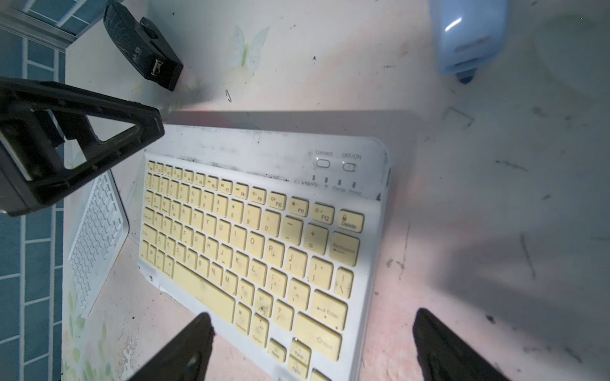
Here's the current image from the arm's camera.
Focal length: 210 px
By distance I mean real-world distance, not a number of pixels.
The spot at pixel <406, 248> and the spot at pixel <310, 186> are 0.062 meters apart.
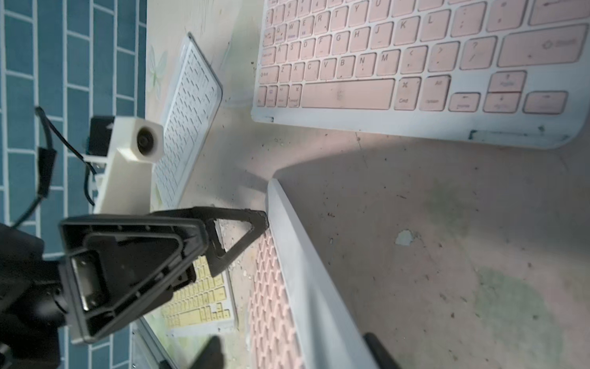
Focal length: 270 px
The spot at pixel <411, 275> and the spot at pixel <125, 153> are 0.212 meters apart.
